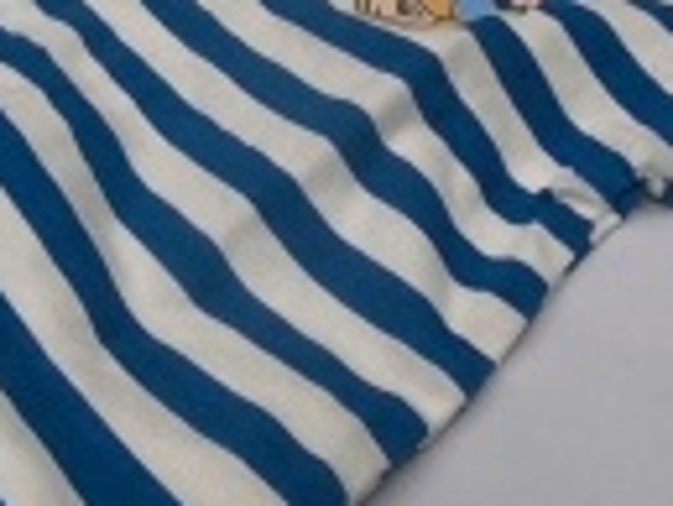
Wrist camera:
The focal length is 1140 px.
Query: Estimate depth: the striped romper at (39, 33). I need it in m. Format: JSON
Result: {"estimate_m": 0.247}
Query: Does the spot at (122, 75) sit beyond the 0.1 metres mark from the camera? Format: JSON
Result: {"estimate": true}
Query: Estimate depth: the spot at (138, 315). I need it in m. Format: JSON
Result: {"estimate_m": 0.189}
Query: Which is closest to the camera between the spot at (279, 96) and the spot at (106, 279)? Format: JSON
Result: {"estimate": "spot at (106, 279)"}
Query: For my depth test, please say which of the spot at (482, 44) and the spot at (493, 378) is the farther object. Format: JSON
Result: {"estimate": "spot at (482, 44)"}
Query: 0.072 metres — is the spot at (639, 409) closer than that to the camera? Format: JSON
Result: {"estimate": false}
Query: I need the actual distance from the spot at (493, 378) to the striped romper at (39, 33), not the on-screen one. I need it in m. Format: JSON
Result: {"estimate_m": 0.131}
